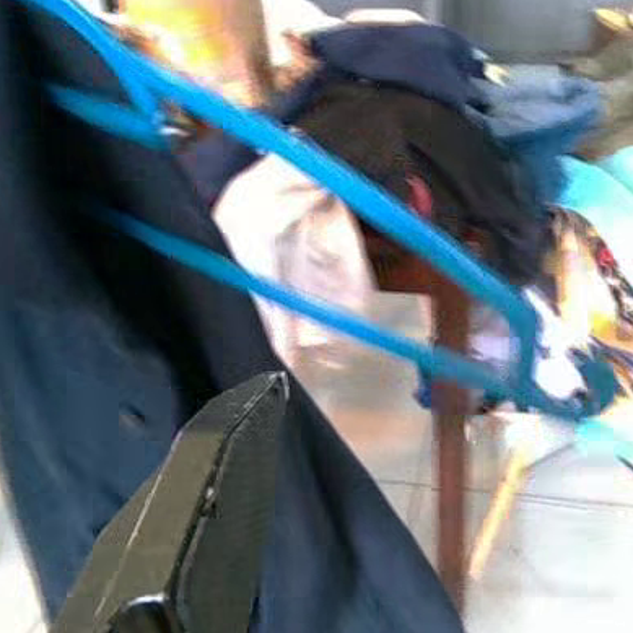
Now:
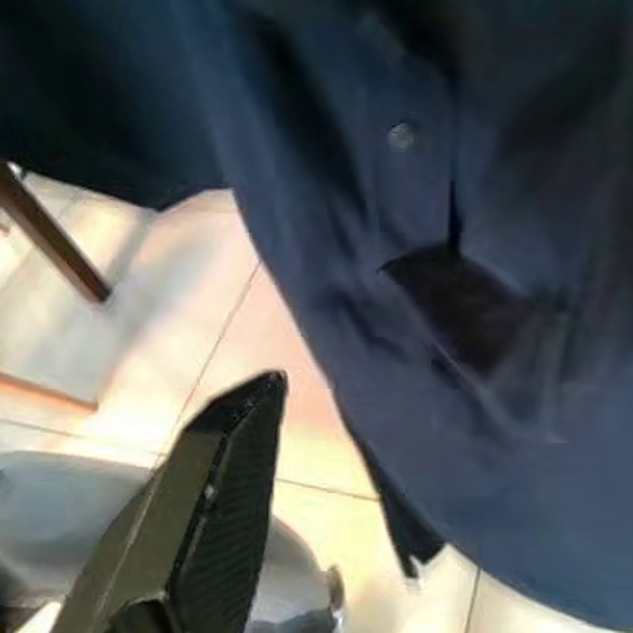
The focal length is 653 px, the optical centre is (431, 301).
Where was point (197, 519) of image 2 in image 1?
on the gripper
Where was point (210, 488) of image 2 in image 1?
on the gripper
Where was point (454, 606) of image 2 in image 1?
out of view
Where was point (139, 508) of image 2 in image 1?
on the gripper
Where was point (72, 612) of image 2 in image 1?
on the gripper
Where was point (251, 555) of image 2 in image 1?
on the gripper
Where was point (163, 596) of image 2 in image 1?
on the gripper
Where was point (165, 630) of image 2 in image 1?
on the gripper
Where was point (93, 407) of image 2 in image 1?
out of view
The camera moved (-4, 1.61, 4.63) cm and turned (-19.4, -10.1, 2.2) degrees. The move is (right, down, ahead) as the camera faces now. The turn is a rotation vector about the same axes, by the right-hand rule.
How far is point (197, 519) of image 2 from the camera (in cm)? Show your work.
Match in image 1: it moves with the camera, so can't triangulate
Estimated depth ≈ 7.4 cm
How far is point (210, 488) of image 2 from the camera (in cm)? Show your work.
Match in image 1: it moves with the camera, so can't triangulate
Estimated depth ≈ 7.8 cm
